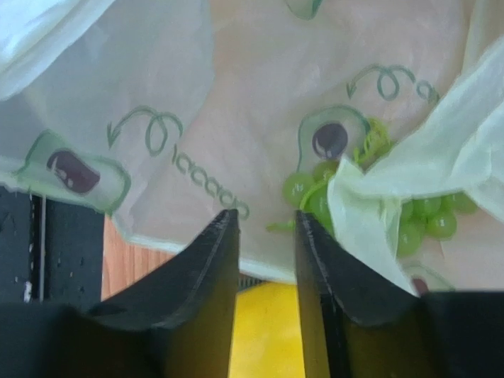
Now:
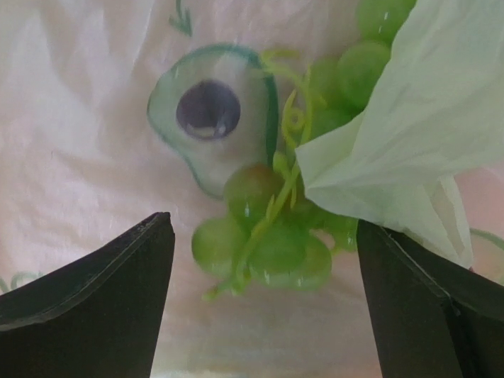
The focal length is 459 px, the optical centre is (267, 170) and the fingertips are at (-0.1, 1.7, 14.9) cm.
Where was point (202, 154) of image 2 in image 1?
[309, 160]
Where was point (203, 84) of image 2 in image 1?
[337, 125]
